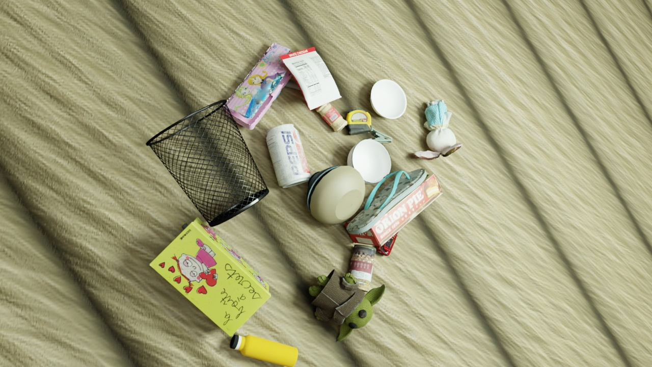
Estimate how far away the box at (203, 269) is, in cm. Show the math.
Edge pixels: (173, 239), (252, 316)
True span ≈ 22.3 cm
Span in the image = √((252 − 173)² + (316 − 239)²) = 110 px
Focal length ≈ 470 px
Distance = focal length × true span ÷ span in the image = 470 × 22.3 ÷ 110 = 95.3 cm
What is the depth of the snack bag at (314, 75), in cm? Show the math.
Edge pixels: (297, 51), (327, 103)
True span ≈ 14.6 cm
Span in the image = √((327 − 297)² + (103 − 51)²) = 60 px
Distance = focal length × true span ÷ span in the image = 470 × 14.6 ÷ 60 = 114.4 cm
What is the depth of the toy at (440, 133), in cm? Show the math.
Edge pixels: (437, 99), (437, 158)
True span ≈ 16.2 cm
Span in the image = 158 − 99 = 59 px
Distance = focal length × true span ÷ span in the image = 470 × 16.2 ÷ 59 = 129.1 cm
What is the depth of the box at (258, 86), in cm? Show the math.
Edge pixels: (289, 49), (235, 120)
True span ≈ 21.3 cm
Span in the image = √((289 − 235)² + (120 − 49)²) = 89 px
Distance = focal length × true span ÷ span in the image = 470 × 21.3 ÷ 89 = 112.5 cm
